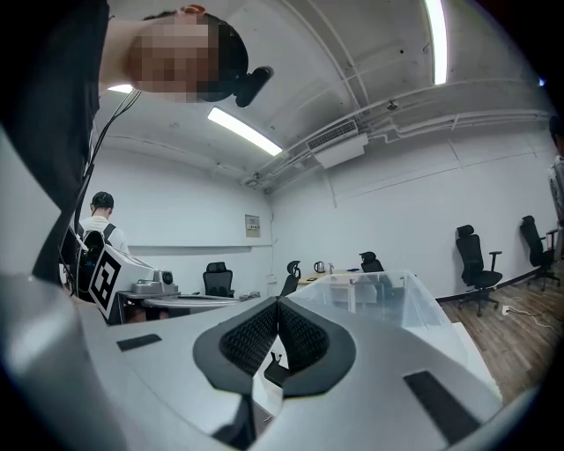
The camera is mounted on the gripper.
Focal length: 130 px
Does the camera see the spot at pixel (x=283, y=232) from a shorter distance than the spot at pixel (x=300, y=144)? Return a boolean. False
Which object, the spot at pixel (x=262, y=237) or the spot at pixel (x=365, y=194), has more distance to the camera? The spot at pixel (x=262, y=237), I'd say.
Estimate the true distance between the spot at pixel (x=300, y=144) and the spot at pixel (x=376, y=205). It comes to 6.3 ft.
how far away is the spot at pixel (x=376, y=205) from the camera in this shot Looks like 6.9 ft.
